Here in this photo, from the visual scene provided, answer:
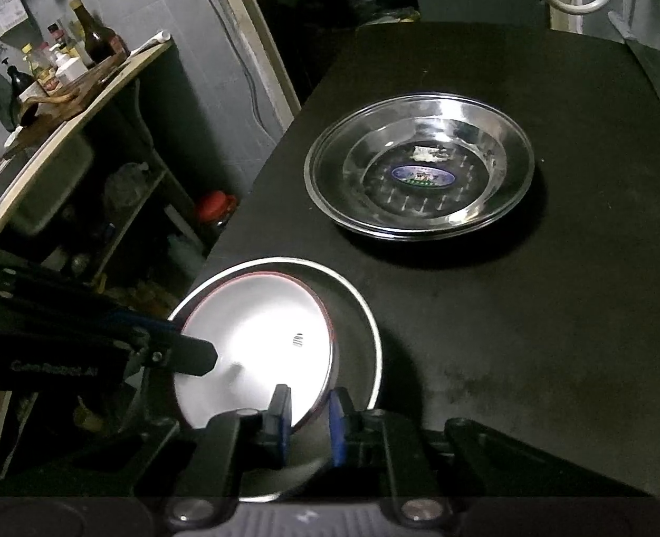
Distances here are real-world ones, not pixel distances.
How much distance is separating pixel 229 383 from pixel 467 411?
122 millimetres

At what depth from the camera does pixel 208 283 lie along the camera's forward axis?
0.194 metres

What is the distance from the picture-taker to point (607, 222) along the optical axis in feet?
0.734

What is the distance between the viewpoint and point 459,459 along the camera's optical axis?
0.242 feet

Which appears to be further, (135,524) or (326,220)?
(326,220)

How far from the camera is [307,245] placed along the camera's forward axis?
0.919ft

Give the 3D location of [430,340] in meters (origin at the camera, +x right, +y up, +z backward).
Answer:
(0.057, -0.040, -0.214)

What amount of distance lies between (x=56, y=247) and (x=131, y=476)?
1.097 m

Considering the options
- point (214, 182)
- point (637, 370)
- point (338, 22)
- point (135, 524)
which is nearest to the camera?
point (135, 524)

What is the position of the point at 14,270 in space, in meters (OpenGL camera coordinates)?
(-0.144, 0.003, -0.138)

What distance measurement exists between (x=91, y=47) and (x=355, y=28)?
3.594ft

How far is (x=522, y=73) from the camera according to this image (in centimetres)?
35.1

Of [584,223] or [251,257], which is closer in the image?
[584,223]

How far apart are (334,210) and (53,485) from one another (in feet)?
0.721

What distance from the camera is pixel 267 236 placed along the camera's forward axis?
29.8 centimetres

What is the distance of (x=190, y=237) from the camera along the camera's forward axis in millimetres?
1315

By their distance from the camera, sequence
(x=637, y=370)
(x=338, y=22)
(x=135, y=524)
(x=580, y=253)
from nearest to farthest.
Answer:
(x=135, y=524) < (x=637, y=370) < (x=580, y=253) < (x=338, y=22)

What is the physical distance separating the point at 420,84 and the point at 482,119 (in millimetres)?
130

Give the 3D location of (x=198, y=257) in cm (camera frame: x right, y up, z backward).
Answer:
(-45.2, 4.1, -130.0)

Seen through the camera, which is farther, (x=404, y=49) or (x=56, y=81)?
(x=56, y=81)

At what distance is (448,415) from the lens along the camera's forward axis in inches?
7.30

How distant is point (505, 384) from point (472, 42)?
426mm

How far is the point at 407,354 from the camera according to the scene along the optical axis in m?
0.212
